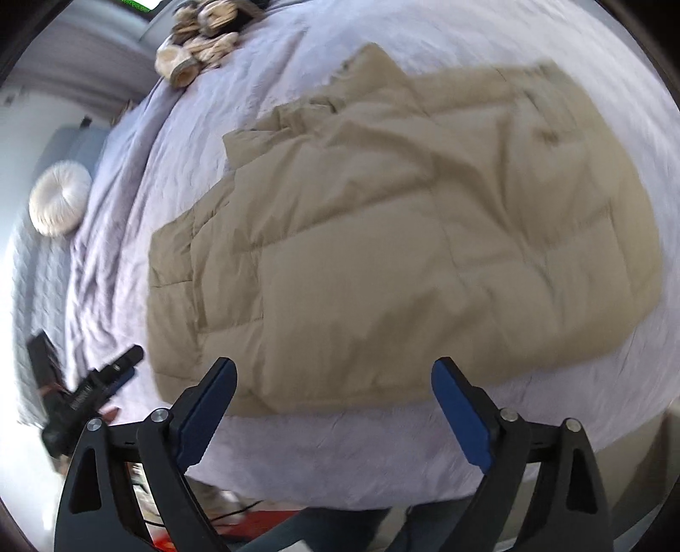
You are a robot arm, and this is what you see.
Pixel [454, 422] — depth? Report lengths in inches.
3.2 in.

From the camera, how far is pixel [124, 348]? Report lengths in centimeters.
That's 49.1 cm.

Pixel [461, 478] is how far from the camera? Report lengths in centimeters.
Somewhere near 16.2 cm.

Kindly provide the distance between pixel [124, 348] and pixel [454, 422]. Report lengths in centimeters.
~70.7 cm

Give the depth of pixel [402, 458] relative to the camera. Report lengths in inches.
It's 6.9 in away.

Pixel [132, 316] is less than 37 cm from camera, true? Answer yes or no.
No.

